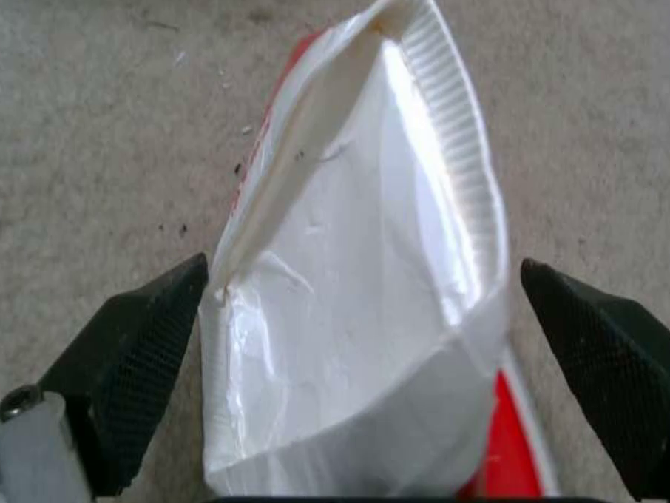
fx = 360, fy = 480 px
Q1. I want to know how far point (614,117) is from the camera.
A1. Its depth is about 7.8 inches.

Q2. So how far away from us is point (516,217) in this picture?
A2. Around 6.0 inches.

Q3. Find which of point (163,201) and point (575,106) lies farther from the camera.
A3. That's point (575,106).

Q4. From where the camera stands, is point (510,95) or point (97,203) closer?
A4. The nearer one is point (97,203).

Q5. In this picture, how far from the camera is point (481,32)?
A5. The depth is 8.1 inches.

